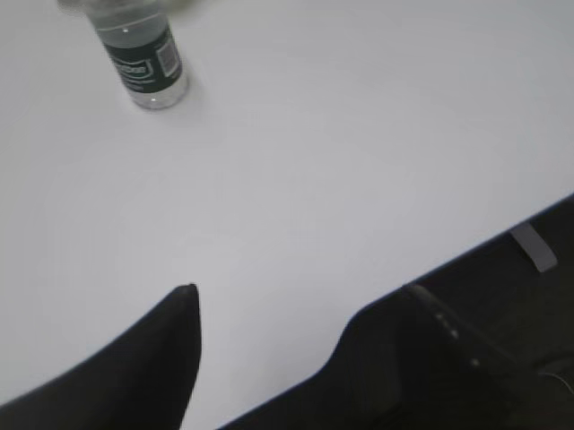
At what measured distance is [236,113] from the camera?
1.376 ft

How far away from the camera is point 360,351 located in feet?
1.02

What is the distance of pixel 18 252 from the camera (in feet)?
1.16

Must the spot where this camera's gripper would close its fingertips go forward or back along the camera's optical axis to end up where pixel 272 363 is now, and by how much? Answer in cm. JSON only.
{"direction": "forward", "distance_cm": 18.8}

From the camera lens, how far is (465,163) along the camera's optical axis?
0.39m

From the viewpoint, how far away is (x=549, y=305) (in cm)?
108.2

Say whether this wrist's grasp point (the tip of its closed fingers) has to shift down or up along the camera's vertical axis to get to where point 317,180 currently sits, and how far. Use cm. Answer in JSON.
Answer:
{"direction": "up", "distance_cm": 5.1}

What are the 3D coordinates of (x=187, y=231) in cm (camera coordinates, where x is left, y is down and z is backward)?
(8.1, 2.7, -35.8)

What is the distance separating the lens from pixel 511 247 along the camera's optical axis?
1153 millimetres

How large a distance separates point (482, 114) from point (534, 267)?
2.875ft

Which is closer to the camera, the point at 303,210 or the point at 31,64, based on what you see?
the point at 303,210

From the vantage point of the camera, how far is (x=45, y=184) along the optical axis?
1.257 feet

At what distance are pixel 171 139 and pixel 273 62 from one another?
134mm

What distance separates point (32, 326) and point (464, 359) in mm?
331

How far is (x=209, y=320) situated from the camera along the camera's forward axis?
323mm

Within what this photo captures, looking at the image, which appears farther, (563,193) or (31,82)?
(31,82)

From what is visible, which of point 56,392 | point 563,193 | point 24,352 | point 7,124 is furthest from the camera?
point 7,124

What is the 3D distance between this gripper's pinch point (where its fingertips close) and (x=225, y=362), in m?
0.21

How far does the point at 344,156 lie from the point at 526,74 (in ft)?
0.68

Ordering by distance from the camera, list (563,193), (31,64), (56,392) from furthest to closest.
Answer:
1. (31,64)
2. (563,193)
3. (56,392)

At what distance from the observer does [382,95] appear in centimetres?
42.8

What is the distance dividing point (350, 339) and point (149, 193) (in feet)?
0.67

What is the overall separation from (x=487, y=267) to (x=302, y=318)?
0.95 metres

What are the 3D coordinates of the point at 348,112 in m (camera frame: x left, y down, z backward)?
(-0.058, -0.082, -0.418)

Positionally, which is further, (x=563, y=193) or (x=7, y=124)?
(x=7, y=124)

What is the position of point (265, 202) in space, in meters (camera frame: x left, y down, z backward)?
(0.018, 0.003, -0.371)

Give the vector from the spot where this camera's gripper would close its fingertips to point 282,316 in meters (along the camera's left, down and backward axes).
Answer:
(0.006, 0.051, -0.203)
